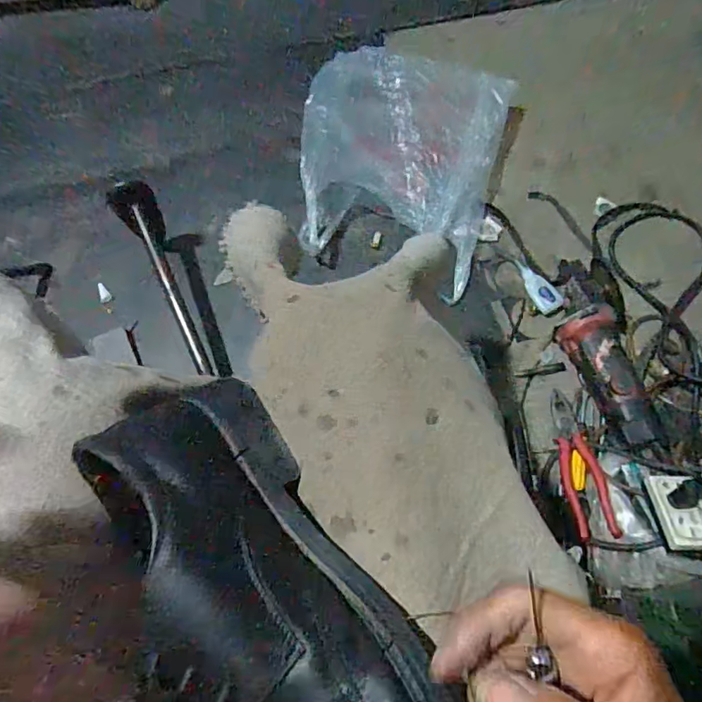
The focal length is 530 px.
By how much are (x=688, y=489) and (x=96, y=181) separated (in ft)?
2.745

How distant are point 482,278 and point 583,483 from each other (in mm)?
301

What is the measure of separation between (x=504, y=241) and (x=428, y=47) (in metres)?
0.285

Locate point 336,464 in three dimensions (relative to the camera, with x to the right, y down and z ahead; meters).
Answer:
(-0.007, 0.057, 0.267)

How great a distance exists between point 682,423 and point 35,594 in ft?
2.345

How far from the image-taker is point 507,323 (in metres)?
0.730

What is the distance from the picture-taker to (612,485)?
630 mm

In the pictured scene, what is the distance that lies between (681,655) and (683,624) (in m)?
0.031

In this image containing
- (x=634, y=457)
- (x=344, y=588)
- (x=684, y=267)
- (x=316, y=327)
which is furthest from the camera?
(x=684, y=267)

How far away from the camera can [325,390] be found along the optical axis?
26.7cm

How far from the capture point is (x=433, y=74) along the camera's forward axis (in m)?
0.723

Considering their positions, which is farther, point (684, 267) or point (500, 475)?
point (684, 267)

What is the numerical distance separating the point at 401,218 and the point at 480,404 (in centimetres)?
50.9

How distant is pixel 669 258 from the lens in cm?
72.4

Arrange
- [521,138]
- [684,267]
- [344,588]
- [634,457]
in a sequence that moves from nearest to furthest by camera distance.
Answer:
[344,588] → [634,457] → [684,267] → [521,138]

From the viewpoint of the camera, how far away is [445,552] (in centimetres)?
25.6

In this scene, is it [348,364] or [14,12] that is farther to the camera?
[14,12]

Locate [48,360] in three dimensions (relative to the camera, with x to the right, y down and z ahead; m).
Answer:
(-0.162, 0.005, 0.283)

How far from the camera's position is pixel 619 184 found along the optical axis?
2.508 ft

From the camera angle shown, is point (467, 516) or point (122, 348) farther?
point (122, 348)

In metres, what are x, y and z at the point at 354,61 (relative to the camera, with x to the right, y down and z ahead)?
(0.004, -0.407, 0.742)

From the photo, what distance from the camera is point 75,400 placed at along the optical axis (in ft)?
0.931

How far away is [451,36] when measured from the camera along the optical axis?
2.368 feet
